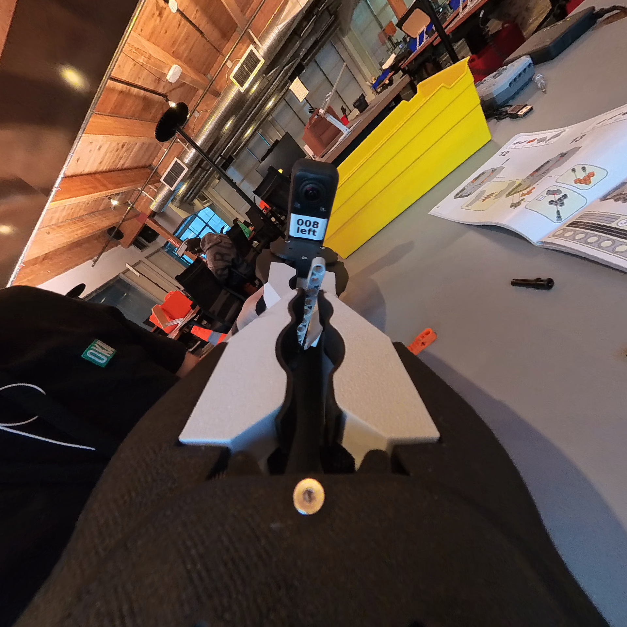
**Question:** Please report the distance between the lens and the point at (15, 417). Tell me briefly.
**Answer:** The point at (15, 417) has a depth from the camera of 9.0in.

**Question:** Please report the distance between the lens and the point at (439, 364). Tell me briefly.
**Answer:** The point at (439, 364) has a depth from the camera of 7.6in.

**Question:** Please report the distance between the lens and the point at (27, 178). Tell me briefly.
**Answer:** The point at (27, 178) has a depth from the camera of 112.0in.

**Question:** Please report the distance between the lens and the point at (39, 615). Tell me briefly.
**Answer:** The point at (39, 615) has a depth from the camera of 1.6in.

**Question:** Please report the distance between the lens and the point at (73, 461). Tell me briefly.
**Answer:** The point at (73, 461) has a depth from the camera of 9.3in.

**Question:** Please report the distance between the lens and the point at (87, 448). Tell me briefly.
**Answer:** The point at (87, 448) has a depth from the camera of 9.6in.

